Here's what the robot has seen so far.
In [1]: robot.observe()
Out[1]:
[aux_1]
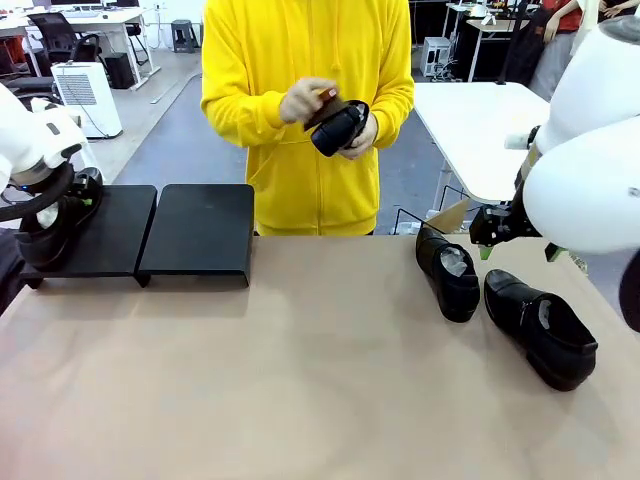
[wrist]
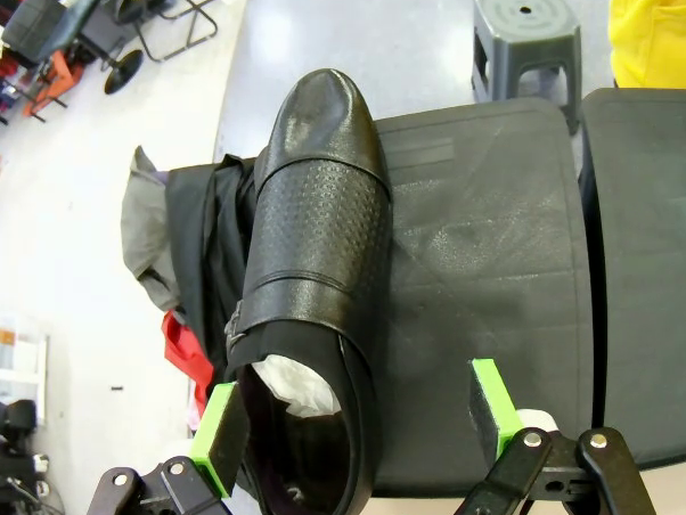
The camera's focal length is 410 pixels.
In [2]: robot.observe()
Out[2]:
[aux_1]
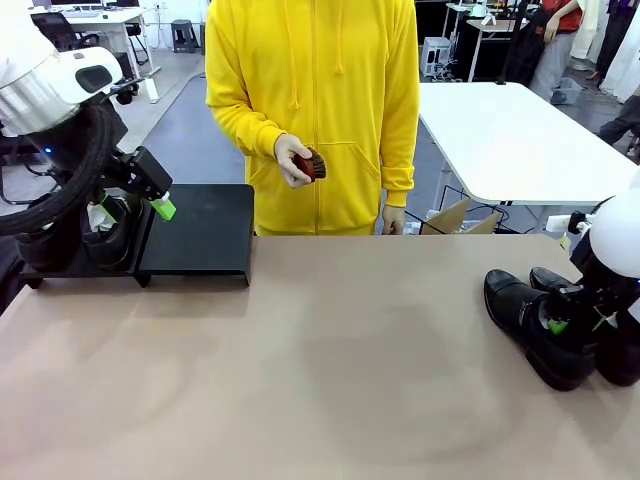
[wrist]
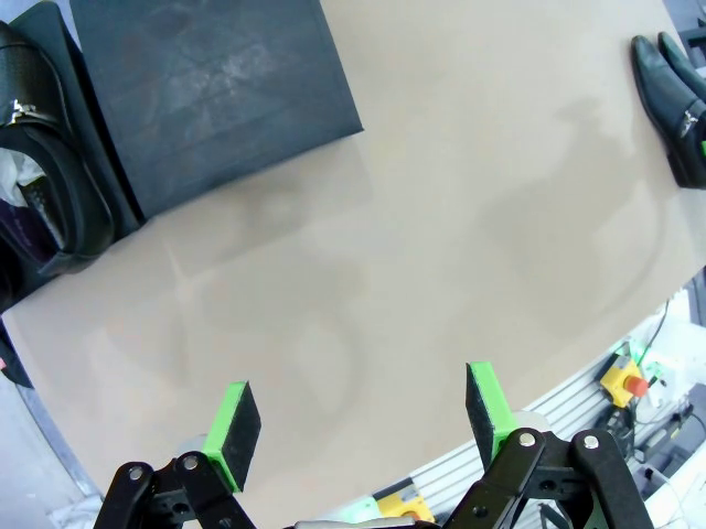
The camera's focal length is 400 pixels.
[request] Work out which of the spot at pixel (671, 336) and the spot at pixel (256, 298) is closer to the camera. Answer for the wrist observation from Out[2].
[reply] the spot at pixel (256, 298)
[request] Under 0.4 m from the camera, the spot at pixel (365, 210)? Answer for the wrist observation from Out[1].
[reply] yep
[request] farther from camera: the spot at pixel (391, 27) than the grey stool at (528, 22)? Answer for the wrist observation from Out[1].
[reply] yep
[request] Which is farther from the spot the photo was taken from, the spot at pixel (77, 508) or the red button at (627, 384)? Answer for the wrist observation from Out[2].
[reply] the spot at pixel (77, 508)
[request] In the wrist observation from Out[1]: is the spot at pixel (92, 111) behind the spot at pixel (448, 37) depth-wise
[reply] yep
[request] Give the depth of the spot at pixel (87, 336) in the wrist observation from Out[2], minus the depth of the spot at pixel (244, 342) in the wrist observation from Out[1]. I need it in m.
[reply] 0.18 m
